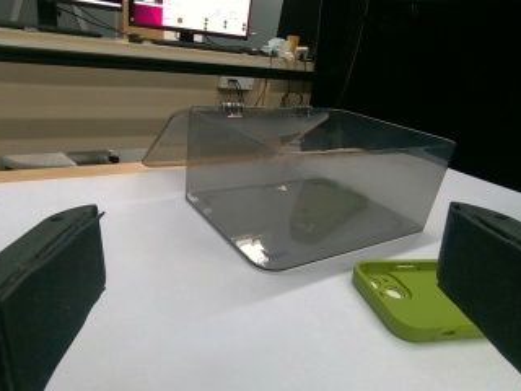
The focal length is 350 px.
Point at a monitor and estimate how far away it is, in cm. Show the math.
Location: (217, 18)
Edge pixels: (129, 21), (248, 21)
Apparent size = 248 - 129 = 119 px
Physical size ≈ 59.8 cm
Distance from the camera = focal length × physical size / apparent size = 350 × 59.8 / 119 = 175.9 cm
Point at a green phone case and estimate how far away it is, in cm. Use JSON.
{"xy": [396, 285], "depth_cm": 27.8}
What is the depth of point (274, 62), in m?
1.668
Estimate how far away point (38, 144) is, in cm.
134.5
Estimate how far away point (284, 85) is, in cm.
175.7
